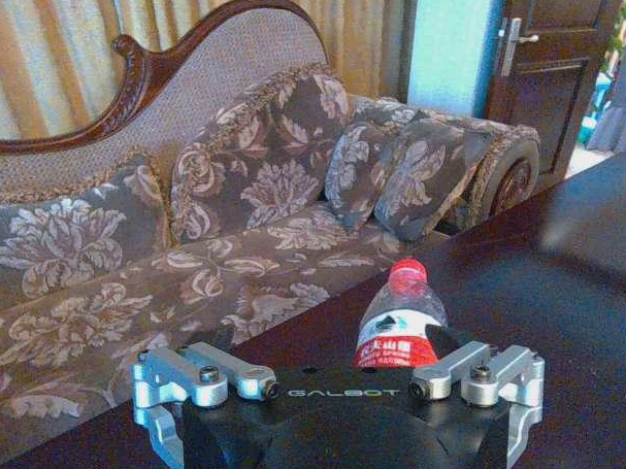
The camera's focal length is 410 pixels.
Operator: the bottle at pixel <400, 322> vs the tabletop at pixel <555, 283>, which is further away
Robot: tabletop
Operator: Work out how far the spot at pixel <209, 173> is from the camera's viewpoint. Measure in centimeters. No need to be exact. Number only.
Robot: 123
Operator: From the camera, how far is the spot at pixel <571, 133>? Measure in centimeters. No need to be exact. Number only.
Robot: 235
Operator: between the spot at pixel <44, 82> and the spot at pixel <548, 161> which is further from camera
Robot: spot at pixel <548, 161>
